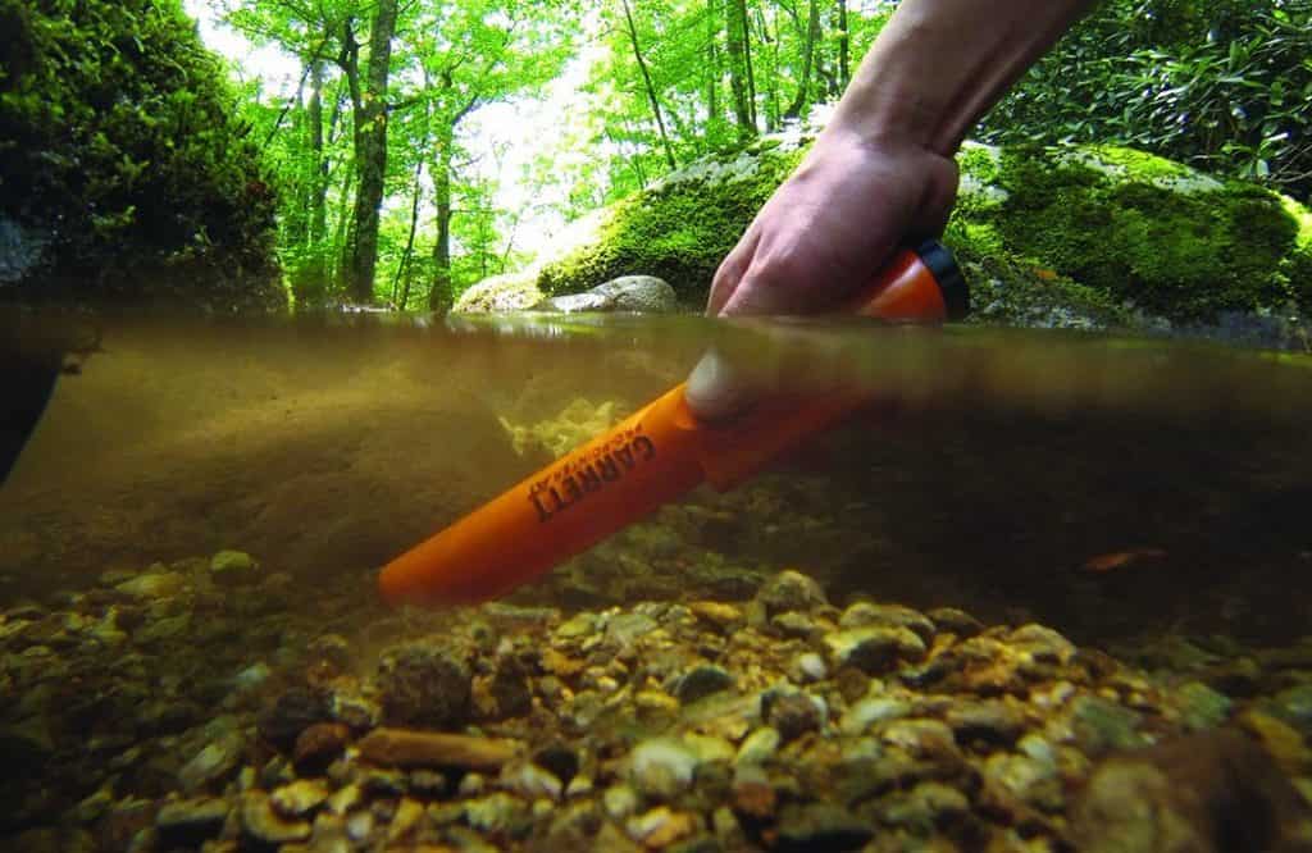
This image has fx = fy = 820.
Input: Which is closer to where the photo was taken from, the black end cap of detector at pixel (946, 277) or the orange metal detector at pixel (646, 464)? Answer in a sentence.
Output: When the black end cap of detector at pixel (946, 277) and the orange metal detector at pixel (646, 464) are compared by distance to the camera, the closer is the orange metal detector.
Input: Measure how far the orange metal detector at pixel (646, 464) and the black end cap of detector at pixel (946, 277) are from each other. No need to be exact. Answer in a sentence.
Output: The vector from the orange metal detector at pixel (646, 464) to the black end cap of detector at pixel (946, 277) has a length of 17cm.
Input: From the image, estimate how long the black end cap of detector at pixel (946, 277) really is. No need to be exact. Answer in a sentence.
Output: Taking its longest dimension, the black end cap of detector at pixel (946, 277) measures about 4cm.
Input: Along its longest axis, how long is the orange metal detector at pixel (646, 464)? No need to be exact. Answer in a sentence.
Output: The longest visible dimension of the orange metal detector at pixel (646, 464) is 22cm.
